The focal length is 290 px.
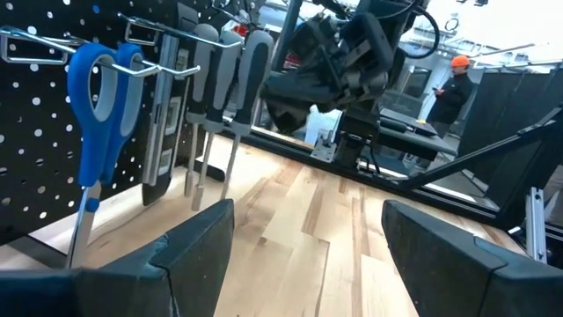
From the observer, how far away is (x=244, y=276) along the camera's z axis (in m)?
0.291

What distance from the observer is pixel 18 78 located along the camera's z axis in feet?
0.661

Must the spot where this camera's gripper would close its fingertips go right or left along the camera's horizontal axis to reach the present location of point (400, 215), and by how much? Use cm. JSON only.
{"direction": "right", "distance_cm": 2.8}

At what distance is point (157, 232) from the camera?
1.046 ft

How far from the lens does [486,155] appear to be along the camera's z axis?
57.4 cm

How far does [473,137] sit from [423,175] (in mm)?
4053

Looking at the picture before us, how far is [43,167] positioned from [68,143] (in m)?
0.027

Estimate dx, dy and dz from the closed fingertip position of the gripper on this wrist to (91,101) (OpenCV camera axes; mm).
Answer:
(-125, -54, 58)

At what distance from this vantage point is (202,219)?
8.5cm

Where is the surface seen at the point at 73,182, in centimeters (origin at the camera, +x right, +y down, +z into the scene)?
(-20.1, 2.0, 26.9)

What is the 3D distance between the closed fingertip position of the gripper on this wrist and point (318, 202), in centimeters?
39.9

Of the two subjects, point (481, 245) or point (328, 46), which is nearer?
point (481, 245)

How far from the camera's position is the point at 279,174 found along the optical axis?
1.858ft

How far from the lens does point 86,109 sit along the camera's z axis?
0.546 ft

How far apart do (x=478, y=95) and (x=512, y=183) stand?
4.272m

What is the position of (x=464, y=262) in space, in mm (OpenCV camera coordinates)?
(42, 23, 65)

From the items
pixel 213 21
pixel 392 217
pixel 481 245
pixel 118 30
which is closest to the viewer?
pixel 481 245

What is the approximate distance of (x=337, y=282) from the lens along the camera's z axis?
0.321 metres

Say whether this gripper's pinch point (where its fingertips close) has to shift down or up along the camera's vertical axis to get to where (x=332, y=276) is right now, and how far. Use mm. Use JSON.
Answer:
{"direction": "down", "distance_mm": 114}

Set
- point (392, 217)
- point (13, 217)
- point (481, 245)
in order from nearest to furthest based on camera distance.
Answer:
point (481, 245) → point (392, 217) → point (13, 217)

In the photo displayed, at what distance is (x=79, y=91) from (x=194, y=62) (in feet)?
0.462

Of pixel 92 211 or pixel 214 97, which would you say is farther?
pixel 214 97

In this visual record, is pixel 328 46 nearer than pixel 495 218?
Yes

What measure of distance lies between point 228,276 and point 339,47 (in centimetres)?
27.7

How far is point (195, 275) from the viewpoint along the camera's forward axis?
2.80 inches

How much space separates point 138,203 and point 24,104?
17.6 centimetres

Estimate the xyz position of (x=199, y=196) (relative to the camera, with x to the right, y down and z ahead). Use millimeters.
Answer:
(-113, 47, 379)
